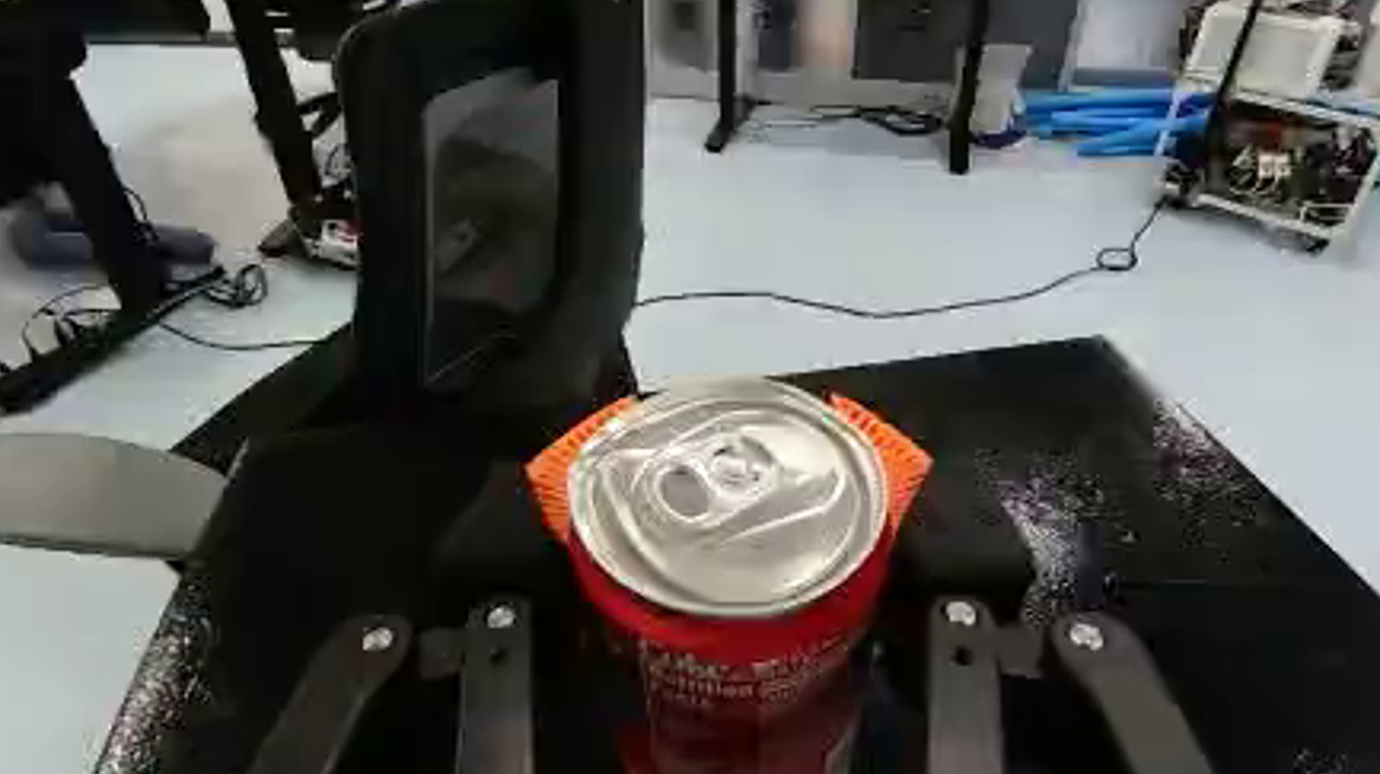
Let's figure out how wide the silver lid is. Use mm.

55 millimeters

